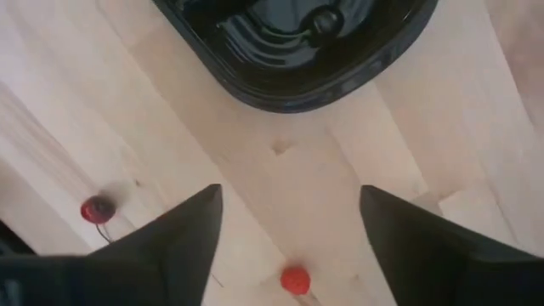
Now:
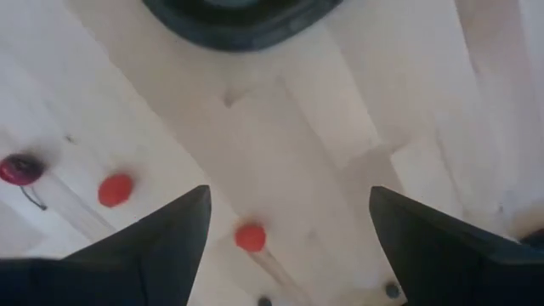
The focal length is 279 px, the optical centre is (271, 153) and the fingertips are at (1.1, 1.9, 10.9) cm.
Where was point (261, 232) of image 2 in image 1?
[306, 276]
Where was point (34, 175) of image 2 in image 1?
[108, 215]
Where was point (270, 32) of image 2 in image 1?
[321, 96]
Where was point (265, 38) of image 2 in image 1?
[316, 100]
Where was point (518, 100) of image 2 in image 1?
out of view
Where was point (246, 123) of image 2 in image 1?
[295, 172]
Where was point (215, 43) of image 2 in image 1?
[271, 107]
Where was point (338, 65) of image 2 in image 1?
[387, 119]
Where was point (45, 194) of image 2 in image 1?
[114, 231]
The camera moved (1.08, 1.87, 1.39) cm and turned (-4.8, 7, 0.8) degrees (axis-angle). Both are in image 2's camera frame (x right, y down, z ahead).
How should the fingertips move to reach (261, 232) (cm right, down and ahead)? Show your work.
In image 1: (306, 276)
Lens distortion: small
Without the rotation = (306, 276) rotated by (4.8, -7, -0.8) degrees = (273, 248)
Disparity in y = 248 - 232 = 16 px
Pixels from centre = 248 - 153 = 95 px
Depth = (focal length * move down - pixels from centre * move ahead) / disparity = (279 * 1.87 - 95 * 1.39) / 16 = (521.73 - 132.05) / 16 = 389.68 / 16 = 24.4 cm
Right of the camera = (x - centre x) * depth / focal length = (261 - 271) * 24.4 / 279 = -0.9 cm
Down from the camera = (y - centre y) * depth / focal length = (232 - 153) * 24.4 / 279 = 6.9 cm
From the fingertips = (right, down, depth) - fingertips = (-0.9, 6.9, 24.4) - (1.1, 1.9, 10.9) = (-2.0, 5.0, 13.5) cm
Would closing now pinch that exact spot? no
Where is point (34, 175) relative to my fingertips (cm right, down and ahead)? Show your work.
In image 1: (108, 215)
Lens distortion: small
Without the rotation = (108, 215) rotated by (4.8, -7, -0.8) degrees = (63, 198)
Disparity in x = 63 - 34 = 29 px
Pixels from centre = 63 - 271 = -208 px
Depth = (focal length * move right - pixels from centre * move ahead) / disparity = (279 * 1.08 - (-208) * 1.39) / 29 = (301.32 - (-289.12)) / 29 = 590.44 / 29 = 20.4 cm
Right of the camera ~ -17.6 cm
Down from the camera ~ 1.6 cm
From the fingertips = (right, down, depth) - fingertips = (-17.6, 1.6, 20.4) - (1.1, 1.9, 10.9) = (-18.7, -0.3, 9.5) cm
Would closing now pinch that exact spot? no
